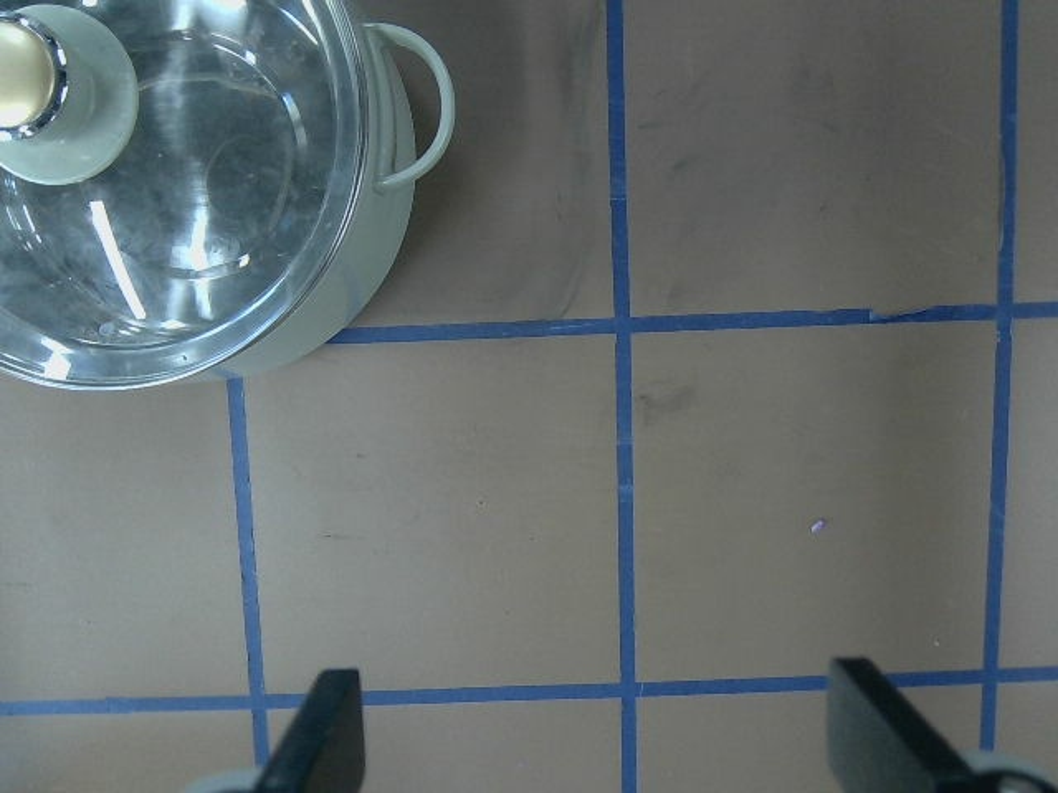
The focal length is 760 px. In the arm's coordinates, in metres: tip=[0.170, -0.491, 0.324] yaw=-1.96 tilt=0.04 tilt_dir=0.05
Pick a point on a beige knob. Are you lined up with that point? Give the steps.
Beige knob: at (27, 70)
Spot straight below the gripper: (561, 457)
Offset right in the picture ≈ -0.196 m
Offset up in the picture ≈ 0.174 m
Picture right, in the arm's axes = (cos(yaw), sin(yaw)) = (cos(-1.96), sin(-1.96)) = (-0.379, -0.925)
Picture up, in the arm's axes = (-sin(yaw), cos(yaw)) = (0.925, -0.379)
Move = offset right · picture right + offset up · picture up = -0.196 · (-0.379, -0.925) + 0.174 · (0.925, -0.379) = (0.235, 0.115) m
Goal = tip + move = (0.170, -0.491) + (0.235, 0.115) = (0.405, -0.376) m
Distance to move = √(0.235² + 0.115²) = 0.262 m
Lined up (within 0.02 m)? 0.262 ≥ 0.02, so no
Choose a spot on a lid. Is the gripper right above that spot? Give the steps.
Lid: at (182, 185)
Spot straight below the gripper: (561, 457)
Offset right in the picture ≈ -0.173 m
Offset up in the picture ≈ 0.146 m
Picture right, in the arm's axes = (cos(yaw), sin(yaw)) = (cos(-1.96), sin(-1.96)) = (-0.379, -0.925)
Picture up, in the arm's axes = (-sin(yaw), cos(yaw)) = (0.925, -0.379)
Move = offset right · picture right + offset up · picture up = -0.173 · (-0.379, -0.925) + 0.146 · (0.925, -0.379) = (0.201, 0.105) m
Goal = tip + move = (0.170, -0.491) + (0.201, 0.105) = (0.371, -0.386) m
Distance to move = √(0.201² + 0.105²) = 0.227 m
Lined up (within 0.02 m)? 0.227 ≥ 0.02, so no
